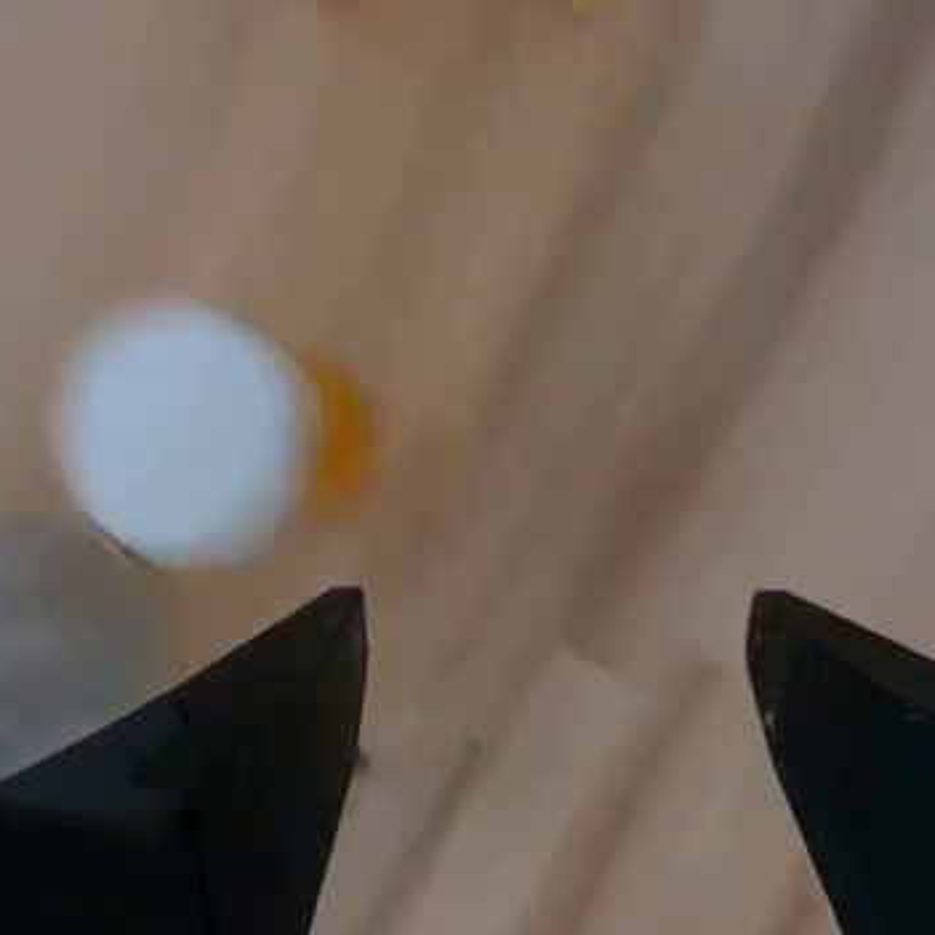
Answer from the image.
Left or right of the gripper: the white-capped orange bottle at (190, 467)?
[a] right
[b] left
b
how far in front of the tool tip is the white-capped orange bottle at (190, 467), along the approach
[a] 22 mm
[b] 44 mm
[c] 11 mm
b
